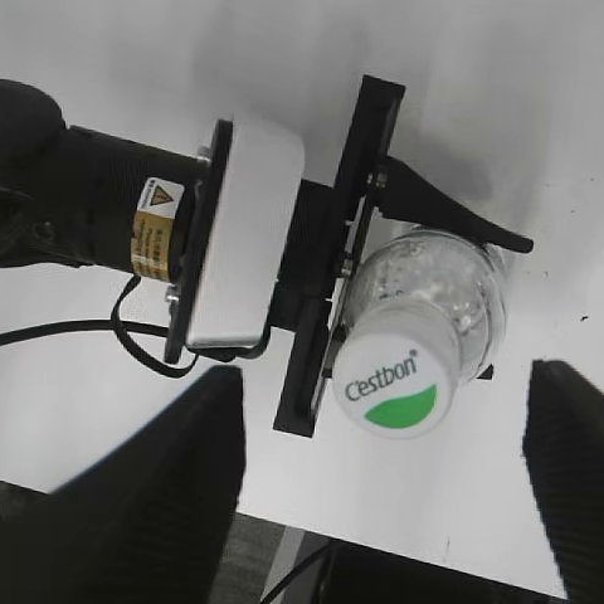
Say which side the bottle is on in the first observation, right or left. Right.
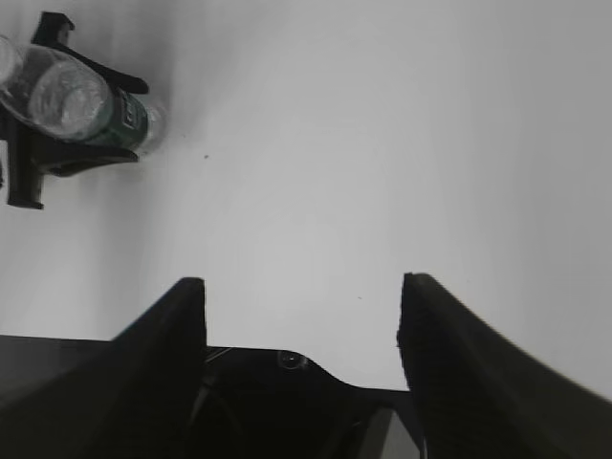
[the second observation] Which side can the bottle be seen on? Left.
